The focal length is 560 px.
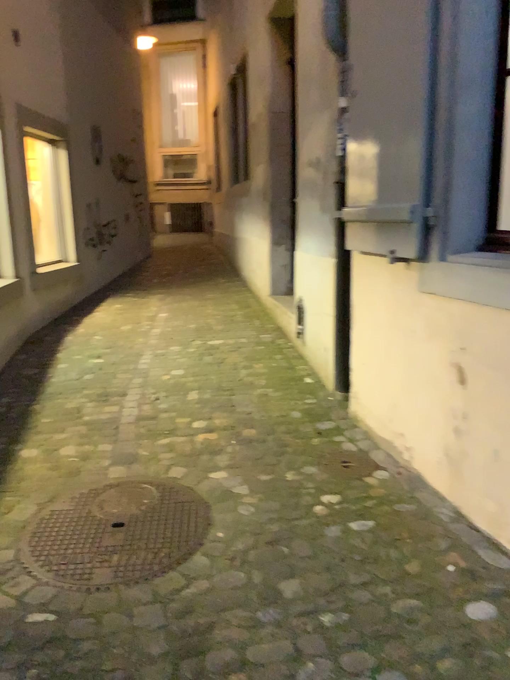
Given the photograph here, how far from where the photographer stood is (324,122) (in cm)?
337

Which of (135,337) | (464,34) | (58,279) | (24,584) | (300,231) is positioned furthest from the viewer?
(58,279)

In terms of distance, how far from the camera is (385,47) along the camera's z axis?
2.28 meters

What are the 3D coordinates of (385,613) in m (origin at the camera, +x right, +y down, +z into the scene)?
(0.39, 0.84, 1.69)

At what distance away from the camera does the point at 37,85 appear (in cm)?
444

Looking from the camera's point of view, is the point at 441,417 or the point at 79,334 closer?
the point at 441,417

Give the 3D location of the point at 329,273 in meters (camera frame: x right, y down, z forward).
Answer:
(0.48, -0.38, 3.61)

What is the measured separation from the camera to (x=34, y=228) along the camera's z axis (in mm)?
4473

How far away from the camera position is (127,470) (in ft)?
8.44

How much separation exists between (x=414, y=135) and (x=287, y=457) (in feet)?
4.94

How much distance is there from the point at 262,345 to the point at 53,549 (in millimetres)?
2415

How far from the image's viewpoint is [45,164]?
14.9ft

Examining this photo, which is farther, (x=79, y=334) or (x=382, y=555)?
(x=79, y=334)

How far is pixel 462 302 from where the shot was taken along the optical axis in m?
2.10

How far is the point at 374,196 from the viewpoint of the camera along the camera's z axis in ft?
8.22

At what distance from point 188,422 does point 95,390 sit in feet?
2.49

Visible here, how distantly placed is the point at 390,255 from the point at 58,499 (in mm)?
1735

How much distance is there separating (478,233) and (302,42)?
1563 mm

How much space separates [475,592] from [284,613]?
0.61 m

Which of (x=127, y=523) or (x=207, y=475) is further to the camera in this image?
(x=207, y=475)

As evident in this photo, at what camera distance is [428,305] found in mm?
2299

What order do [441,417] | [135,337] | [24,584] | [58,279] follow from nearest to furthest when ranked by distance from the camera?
1. [24,584]
2. [441,417]
3. [135,337]
4. [58,279]

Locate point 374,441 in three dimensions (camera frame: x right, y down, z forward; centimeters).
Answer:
(60, 54, 279)
